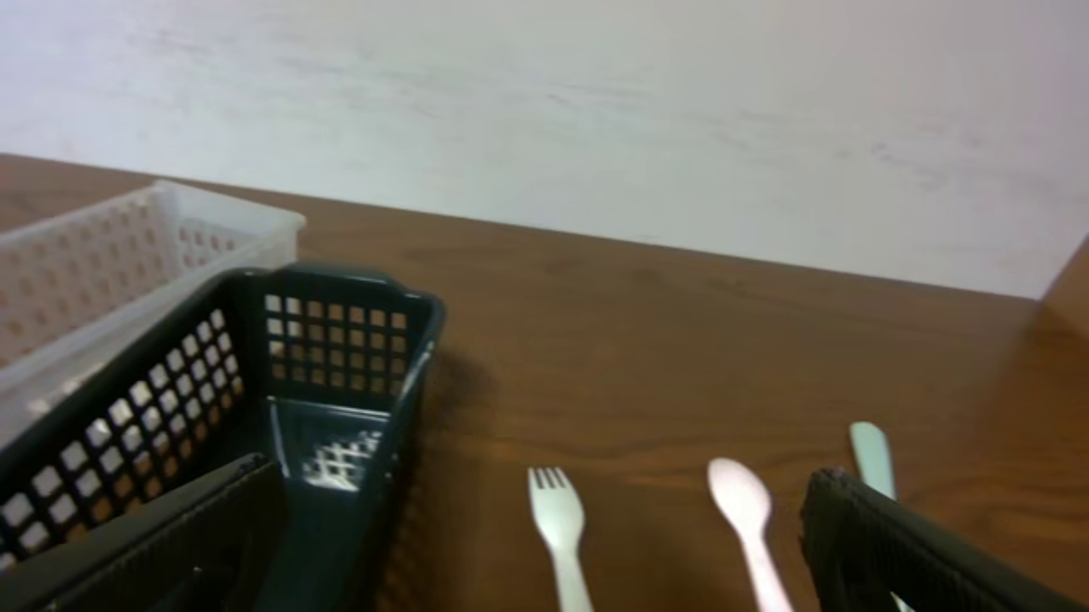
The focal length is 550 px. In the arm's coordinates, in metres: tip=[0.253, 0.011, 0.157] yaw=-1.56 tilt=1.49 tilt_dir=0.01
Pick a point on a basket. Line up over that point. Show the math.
Basket: at (278, 371)
Spot straight below the gripper: below the image
Offset right in the image ~ -0.149 m
Offset up in the image ~ 0.198 m
Image right, in the arm's axes = (cos(yaw), sin(yaw)) = (cos(-1.56), sin(-1.56)) = (0.011, -1.000)
Image up, in the arm's axes = (-sin(yaw), cos(yaw)) = (1.000, 0.011)
Move = offset right * image right + offset up * image up = -0.149 * (0.011, -1.000) + 0.198 * (1.000, 0.011) = (0.196, 0.151) m
Goal = tip + move = (0.253, 0.011) + (0.196, 0.151) = (0.449, 0.162) m
Length of the move = sqrt(0.196**2 + 0.151**2) = 0.247 m
Lined up before the move (within 0.02 m)? 0.247 >= 0.02, so no
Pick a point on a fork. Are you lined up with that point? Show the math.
Fork: at (553, 498)
Spot straight below the gripper: below the image
Offset right in the image ~ 0.016 m
Offset up in the image ~ 0.139 m
Image right, in the arm's axes = (cos(yaw), sin(yaw)) = (cos(-1.56), sin(-1.56)) = (0.011, -1.000)
Image up, in the arm's axes = (-sin(yaw), cos(yaw)) = (1.000, 0.011)
Move = offset right * image right + offset up * image up = 0.016 * (0.011, -1.000) + 0.139 * (1.000, 0.011) = (0.139, -0.014) m
Goal = tip + move = (0.253, 0.011) + (0.139, -0.014) = (0.392, -0.003) m
Length of the move = sqrt(0.139**2 + (-0.014)**2) = 0.140 m
Lined up (within 0.02 m)? 0.140 >= 0.02, so no
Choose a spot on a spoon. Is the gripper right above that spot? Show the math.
Spoon: at (739, 492)
Spot straight below the gripper: below the image
Offset right in the image ~ 0.122 m
Offset up in the image ~ 0.155 m
Image right, in the arm's axes = (cos(yaw), sin(yaw)) = (cos(-1.56), sin(-1.56)) = (0.011, -1.000)
Image up, in the arm's axes = (-sin(yaw), cos(yaw)) = (1.000, 0.011)
Move = offset right * image right + offset up * image up = 0.122 * (0.011, -1.000) + 0.155 * (1.000, 0.011) = (0.156, -0.120) m
Goal = tip + move = (0.253, 0.011) + (0.156, -0.120) = (0.409, -0.109) m
Length of the move = sqrt(0.156**2 + (-0.120)**2) = 0.197 m
Lined up (within 0.02 m)? 0.197 >= 0.02, so no
